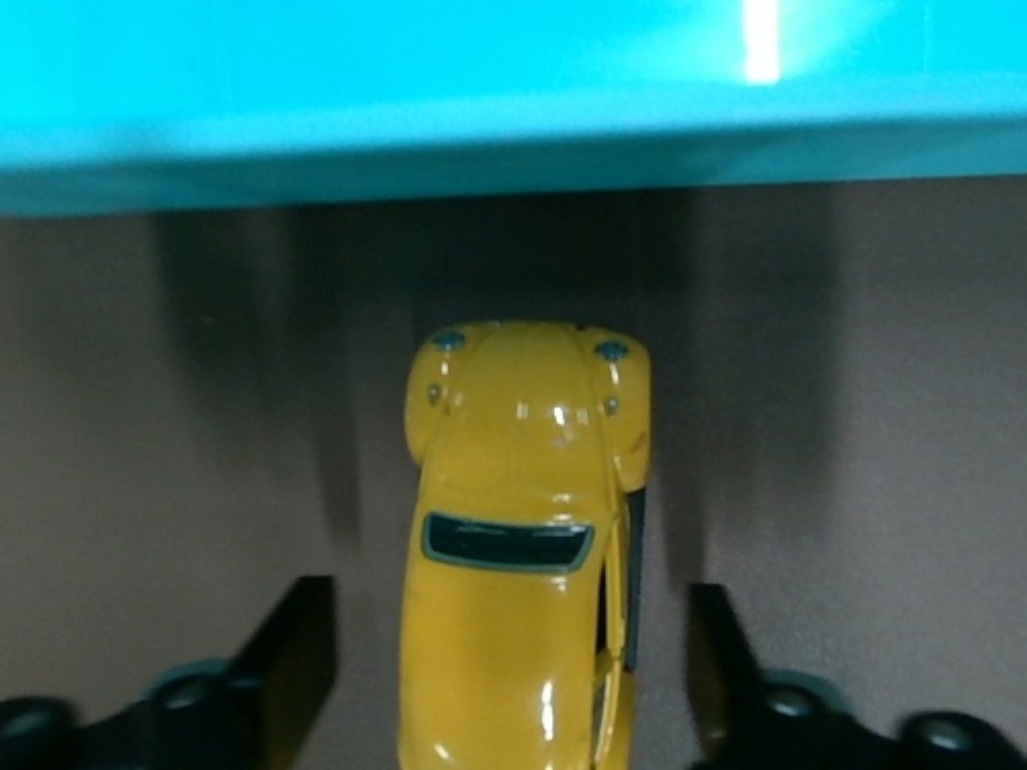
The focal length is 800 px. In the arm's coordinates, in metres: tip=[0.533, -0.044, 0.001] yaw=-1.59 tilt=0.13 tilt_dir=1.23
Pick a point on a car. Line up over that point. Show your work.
Car: pixel (520, 562)
Going straight down, the gripper lands at: (511, 642)
Error right in the image ≈ 0.008 m
Error up in the image ≈ 0.025 m
Image right, in the arm's axes = (cos(yaw), sin(yaw)) = (cos(-1.59), sin(-1.59)) = (-0.019, -1.000)
Image up, in the arm's axes = (-sin(yaw), cos(yaw)) = (1.000, -0.019)
Move = error right × image right + error up × image up = 0.008 × (-0.019, -1.000) + 0.025 × (1.000, -0.019) = (0.025, -0.008) m
Target = tip + move = (0.533, -0.044) + (0.025, -0.008) = (0.558, -0.052) m
Distance to move = √(0.025² + (-0.008)²) = 0.026 m
Lined up before the move (within 0.02 m)? 0.026 ≥ 0.02, so no
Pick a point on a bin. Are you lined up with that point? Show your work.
Bin: pixel (514, 27)
Going straight down, the gripper lands at: (511, 642)
Error right in the image ≈ 0.003 m
Error up in the image ≈ 0.127 m
Image right, in the arm's axes = (cos(yaw), sin(yaw)) = (cos(-1.59), sin(-1.59)) = (-0.019, -1.000)
Image up, in the arm's axes = (-sin(yaw), cos(yaw)) = (1.000, -0.019)
Move = error right × image right + error up × image up = 0.003 × (-0.019, -1.000) + 0.127 × (1.000, -0.019) = (0.127, -0.005) m
Target = tip + move = (0.533, -0.044) + (0.127, -0.005) = (0.660, -0.049) m
Distance to move = √(0.127² + (-0.005)²) = 0.127 m
Lined up (within 0.02 m)? 0.127 ≥ 0.02, so no
